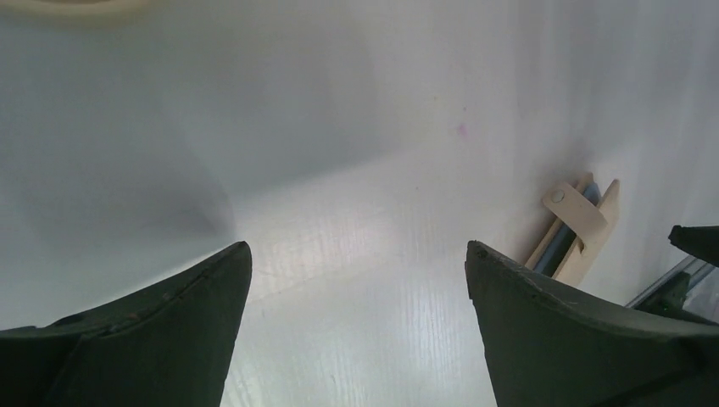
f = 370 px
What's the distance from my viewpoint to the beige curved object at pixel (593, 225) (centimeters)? Approx. 26.7 centimeters.
